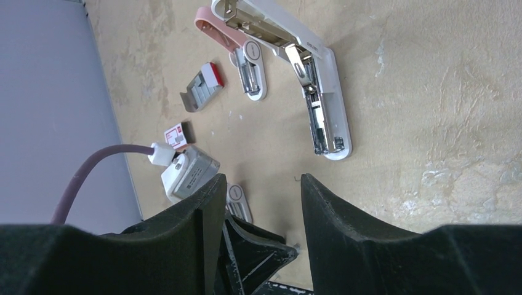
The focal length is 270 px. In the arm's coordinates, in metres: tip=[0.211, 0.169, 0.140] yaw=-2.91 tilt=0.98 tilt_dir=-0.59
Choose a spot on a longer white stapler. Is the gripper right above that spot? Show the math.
Longer white stapler: pixel (256, 16)
Where the gripper would land: (368, 144)
Offset right in the picture ≈ -0.047 m
Offset up in the picture ≈ 0.097 m
Picture right, in the arm's axes = (cos(yaw), sin(yaw)) = (cos(-2.91), sin(-2.91)) = (-0.973, -0.230)
Picture up, in the arm's axes = (-sin(yaw), cos(yaw)) = (0.230, -0.973)
Move = offset right * picture right + offset up * picture up = -0.047 * (-0.973, -0.230) + 0.097 * (0.230, -0.973) = (0.068, -0.084) m
New position = tip + move = (0.211, 0.169) + (0.068, -0.084) = (0.279, 0.085) m
Length of the move = sqrt(0.068^2 + (-0.084)^2) = 0.108 m
Lined up (within 0.02 m)? 0.108 >= 0.02, so no
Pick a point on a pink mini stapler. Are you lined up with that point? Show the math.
Pink mini stapler: pixel (244, 48)
Where the gripper would land: (368, 144)
Offset right in the picture ≈ -0.131 m
Offset up in the picture ≈ 0.089 m
Picture right, in the arm's axes = (cos(yaw), sin(yaw)) = (cos(-2.91), sin(-2.91)) = (-0.973, -0.230)
Picture up, in the arm's axes = (-sin(yaw), cos(yaw)) = (0.230, -0.973)
Move = offset right * picture right + offset up * picture up = -0.131 * (-0.973, -0.230) + 0.089 * (0.230, -0.973) = (0.148, -0.056) m
New position = tip + move = (0.211, 0.169) + (0.148, -0.056) = (0.359, 0.113) m
Length of the move = sqrt(0.148^2 + (-0.056)^2) = 0.158 m
Lined up (within 0.02 m)? 0.158 >= 0.02, so no
